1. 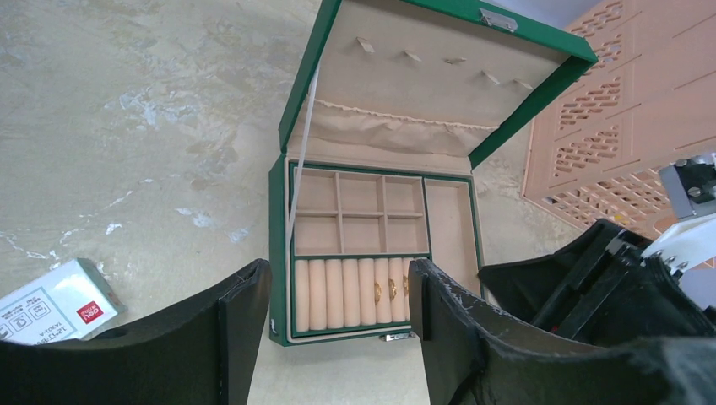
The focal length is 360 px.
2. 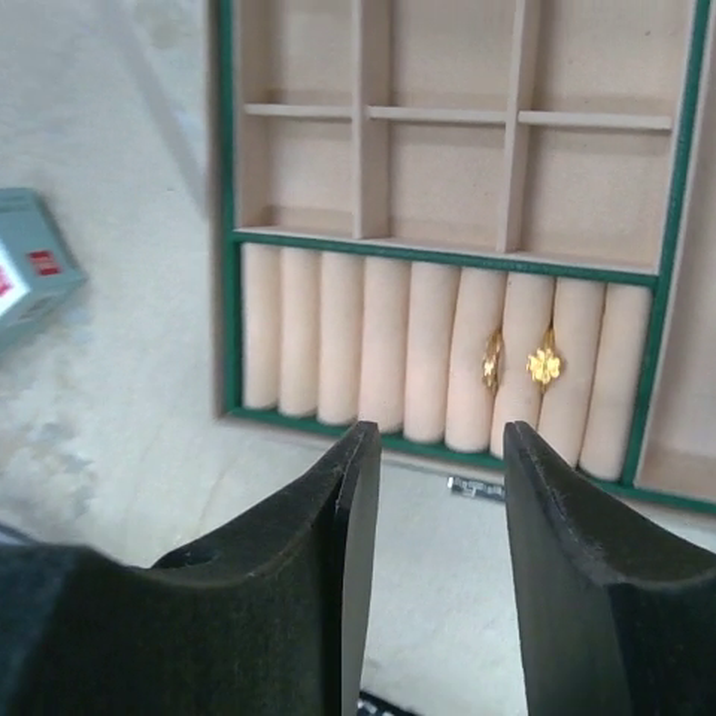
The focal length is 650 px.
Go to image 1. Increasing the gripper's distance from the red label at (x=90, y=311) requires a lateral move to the right.
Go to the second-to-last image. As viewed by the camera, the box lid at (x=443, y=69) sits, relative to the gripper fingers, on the right.
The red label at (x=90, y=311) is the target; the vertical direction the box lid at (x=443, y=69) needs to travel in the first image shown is down.
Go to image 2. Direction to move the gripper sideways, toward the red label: left.
